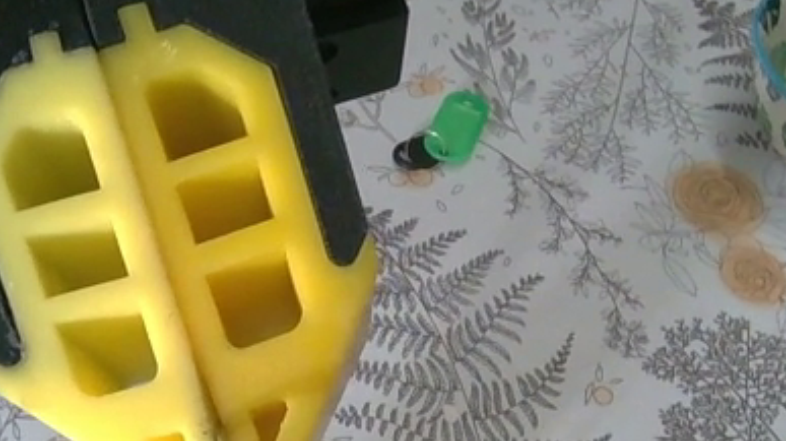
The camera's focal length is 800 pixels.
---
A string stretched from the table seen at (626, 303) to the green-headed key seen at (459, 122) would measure 11.2cm.
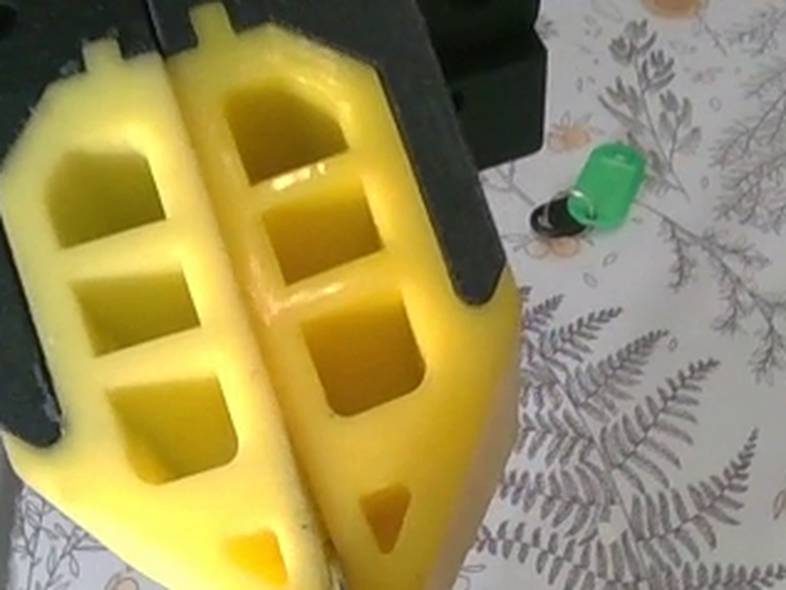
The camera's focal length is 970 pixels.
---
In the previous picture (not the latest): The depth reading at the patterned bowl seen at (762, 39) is 32.3cm.
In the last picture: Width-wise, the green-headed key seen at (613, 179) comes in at 2.4cm.
